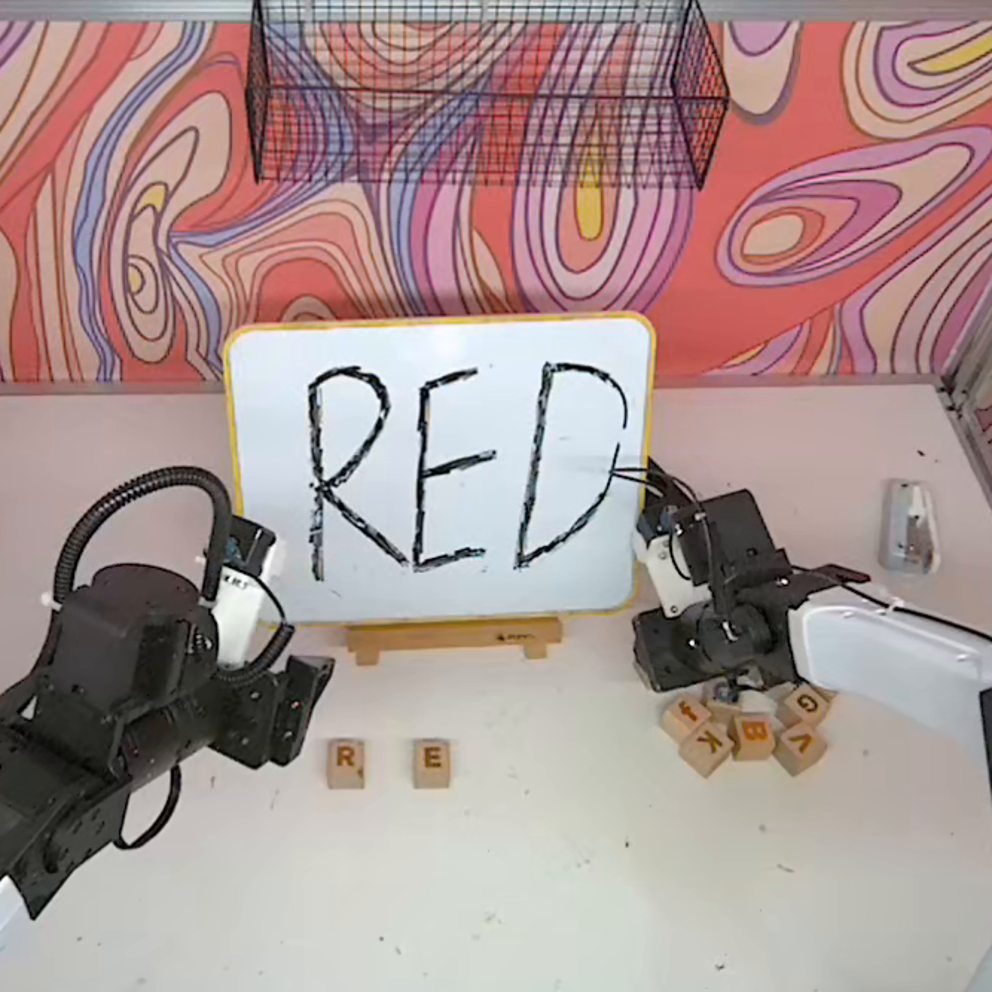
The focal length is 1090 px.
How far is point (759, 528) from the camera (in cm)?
78.4
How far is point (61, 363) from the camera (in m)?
1.239
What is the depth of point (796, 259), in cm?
114.8
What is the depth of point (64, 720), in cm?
55.4
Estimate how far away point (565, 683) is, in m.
0.986
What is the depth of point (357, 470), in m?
0.915
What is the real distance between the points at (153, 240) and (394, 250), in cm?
24.9
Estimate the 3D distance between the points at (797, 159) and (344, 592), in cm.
60.6
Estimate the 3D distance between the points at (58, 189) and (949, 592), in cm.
95.8
